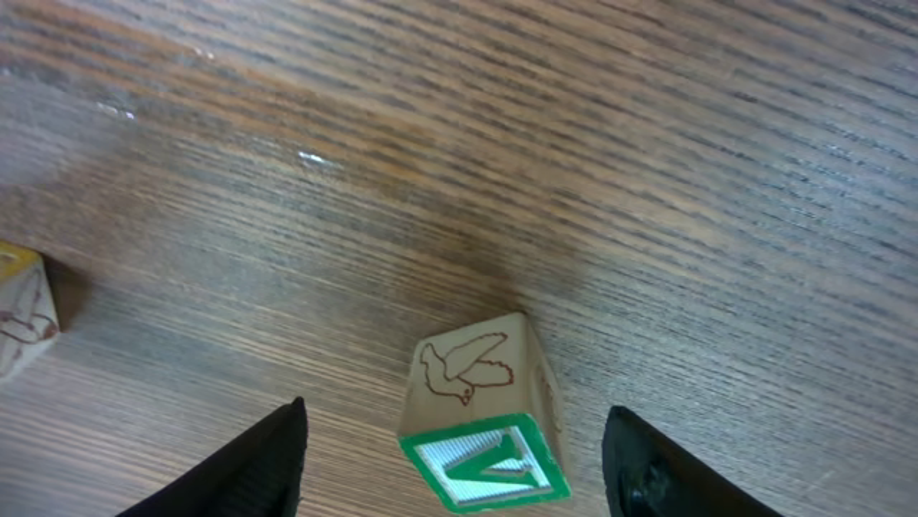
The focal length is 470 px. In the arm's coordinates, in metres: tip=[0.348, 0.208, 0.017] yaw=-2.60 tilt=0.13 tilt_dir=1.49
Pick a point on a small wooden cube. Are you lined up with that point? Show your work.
Small wooden cube: at (30, 332)
Going straight down, the gripper lands at: (453, 428)
Gap right in the picture ≈ -0.115 m
Gap up in the picture ≈ -0.001 m
Picture right, in the arm's axes = (cos(yaw), sin(yaw)) = (cos(-2.60), sin(-2.60)) = (-0.857, -0.516)
Picture up, in the arm's axes = (-sin(yaw), cos(yaw)) = (0.516, -0.857)
Move = gap right × picture right + gap up × picture up = -0.115 × (-0.857, -0.516) + (-0.001) × (0.516, -0.857) = (0.098, 0.060) m
Target = tip + move = (0.348, 0.208) + (0.098, 0.060) = (0.446, 0.268) m
Length of the move = √(0.098² + 0.060²) = 0.115 m
Lined up (within 0.02 m)? 0.115 ≥ 0.02, so no
